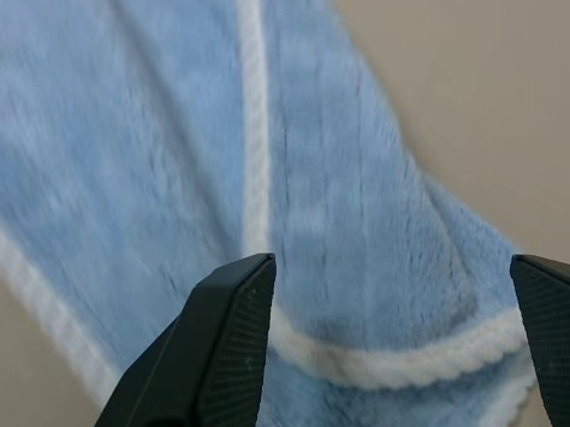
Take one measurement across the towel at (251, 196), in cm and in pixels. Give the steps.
Physical span ≈ 11.4 cm
Endpoints: (54, 344), (384, 97)
Span in pixels = √((384 − 54)² + (344 − 97)²) = 412 px
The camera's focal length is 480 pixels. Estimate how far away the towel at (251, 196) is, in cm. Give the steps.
Depth = focal length × physical span / span in pixels = 480 × 11.4 / 412 = 13.3 cm
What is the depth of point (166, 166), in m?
0.129
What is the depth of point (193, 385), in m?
0.060
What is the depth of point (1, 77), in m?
0.137
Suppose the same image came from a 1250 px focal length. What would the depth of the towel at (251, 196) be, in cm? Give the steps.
Depth = focal length × physical span / span in pixels = 1250 × 11.4 / 412 = 34.6 cm
